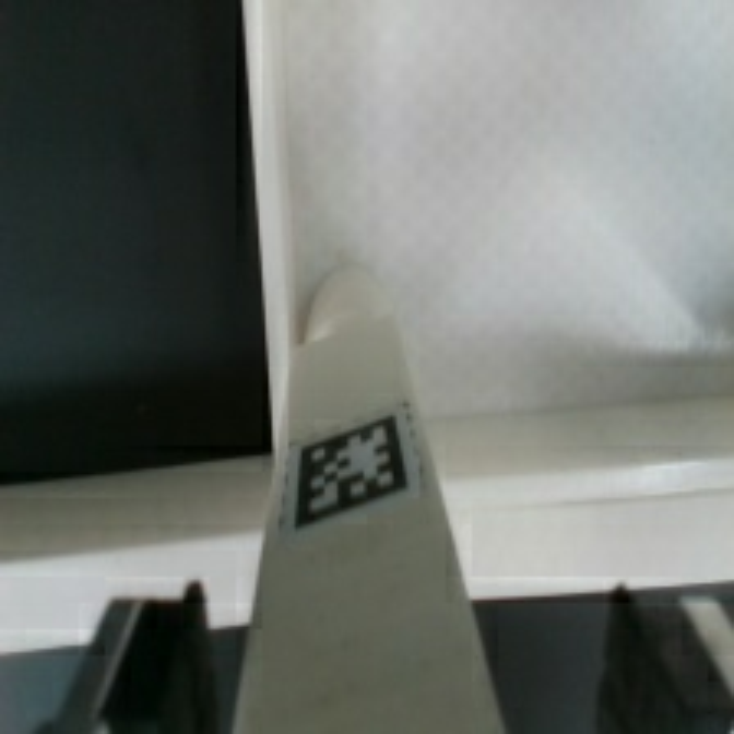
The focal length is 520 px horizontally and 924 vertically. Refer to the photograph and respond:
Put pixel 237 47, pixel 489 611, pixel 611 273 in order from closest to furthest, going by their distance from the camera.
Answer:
pixel 237 47 < pixel 611 273 < pixel 489 611

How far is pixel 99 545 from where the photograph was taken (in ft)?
0.57

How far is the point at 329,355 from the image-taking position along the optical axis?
13.4 centimetres

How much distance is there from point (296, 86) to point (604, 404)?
0.13 m

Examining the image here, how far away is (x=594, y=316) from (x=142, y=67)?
0.533 feet

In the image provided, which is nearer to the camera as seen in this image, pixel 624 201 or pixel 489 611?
pixel 624 201

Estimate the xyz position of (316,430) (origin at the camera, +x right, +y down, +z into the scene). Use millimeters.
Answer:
(-13, 9, 117)

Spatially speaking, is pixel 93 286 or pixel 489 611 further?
pixel 489 611

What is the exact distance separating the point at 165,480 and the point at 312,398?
0.316 feet

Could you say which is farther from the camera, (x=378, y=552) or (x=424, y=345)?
(x=424, y=345)

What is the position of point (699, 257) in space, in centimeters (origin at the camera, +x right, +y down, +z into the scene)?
(11.7, -2.1, 18.6)

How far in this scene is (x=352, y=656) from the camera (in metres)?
0.09

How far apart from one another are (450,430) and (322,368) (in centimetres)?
7.4

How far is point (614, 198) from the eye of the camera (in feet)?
0.59

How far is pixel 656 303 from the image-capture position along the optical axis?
18.9 centimetres

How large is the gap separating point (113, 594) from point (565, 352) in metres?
0.17

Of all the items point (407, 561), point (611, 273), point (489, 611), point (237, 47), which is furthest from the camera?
point (489, 611)

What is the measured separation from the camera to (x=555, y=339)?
0.19m

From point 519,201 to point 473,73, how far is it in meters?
0.03

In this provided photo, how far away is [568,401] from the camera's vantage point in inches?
7.74

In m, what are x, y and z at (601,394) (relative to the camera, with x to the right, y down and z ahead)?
(0.087, 0.007, 0.197)

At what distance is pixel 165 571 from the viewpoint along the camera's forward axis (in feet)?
0.57

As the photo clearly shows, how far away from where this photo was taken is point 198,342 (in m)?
0.19
